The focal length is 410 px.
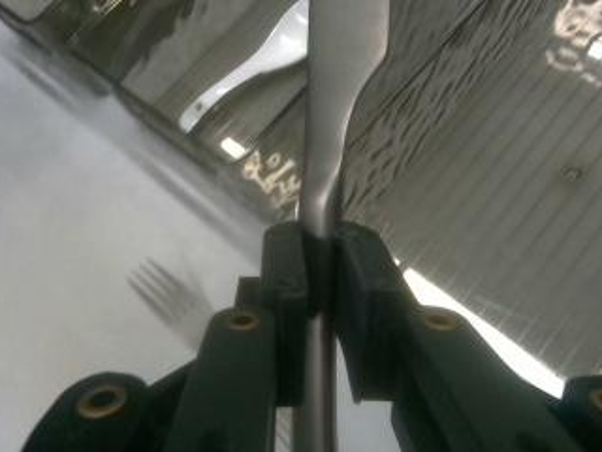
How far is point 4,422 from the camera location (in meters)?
0.235

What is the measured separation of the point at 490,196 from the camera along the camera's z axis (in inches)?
9.19

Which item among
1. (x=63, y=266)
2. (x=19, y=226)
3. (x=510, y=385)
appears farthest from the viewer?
(x=19, y=226)

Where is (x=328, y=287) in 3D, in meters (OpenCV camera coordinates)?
(0.006, 0.013, 0.090)

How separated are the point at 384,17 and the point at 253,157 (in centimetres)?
10.9

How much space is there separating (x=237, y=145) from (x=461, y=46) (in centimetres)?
14.7

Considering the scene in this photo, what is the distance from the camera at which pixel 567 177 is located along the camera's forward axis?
230 mm

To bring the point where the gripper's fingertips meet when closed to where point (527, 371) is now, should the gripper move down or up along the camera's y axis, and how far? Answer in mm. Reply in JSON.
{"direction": "down", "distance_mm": 61}

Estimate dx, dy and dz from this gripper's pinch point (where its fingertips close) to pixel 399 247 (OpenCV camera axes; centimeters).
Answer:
(5.2, 0.3, 11.8)

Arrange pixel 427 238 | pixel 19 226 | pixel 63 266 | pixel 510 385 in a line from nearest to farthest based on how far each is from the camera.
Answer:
pixel 510 385 → pixel 427 238 → pixel 63 266 → pixel 19 226

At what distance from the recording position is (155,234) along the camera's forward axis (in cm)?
26.7

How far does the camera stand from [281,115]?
0.190 meters

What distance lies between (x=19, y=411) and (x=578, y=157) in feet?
1.174

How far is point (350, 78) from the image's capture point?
0.279ft

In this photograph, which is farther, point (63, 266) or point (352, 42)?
point (63, 266)

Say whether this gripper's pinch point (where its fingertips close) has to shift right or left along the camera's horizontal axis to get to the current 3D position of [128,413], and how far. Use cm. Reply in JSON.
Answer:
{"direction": "left", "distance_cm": 2.5}

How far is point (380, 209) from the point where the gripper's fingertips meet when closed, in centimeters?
13.7

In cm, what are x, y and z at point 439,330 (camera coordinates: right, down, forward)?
(2.2, 1.6, 6.5)

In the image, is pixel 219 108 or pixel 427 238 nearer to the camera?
pixel 427 238

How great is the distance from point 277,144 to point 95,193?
0.167 metres

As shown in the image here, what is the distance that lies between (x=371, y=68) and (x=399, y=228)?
0.520 feet

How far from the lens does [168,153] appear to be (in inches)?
11.44

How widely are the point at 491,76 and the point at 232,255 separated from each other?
0.652 feet

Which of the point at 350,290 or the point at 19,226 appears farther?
the point at 19,226

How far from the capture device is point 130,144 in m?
0.301

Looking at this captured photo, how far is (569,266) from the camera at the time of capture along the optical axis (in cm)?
21.3

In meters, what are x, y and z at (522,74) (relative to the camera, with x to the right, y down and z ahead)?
(0.138, -0.095, 0.261)
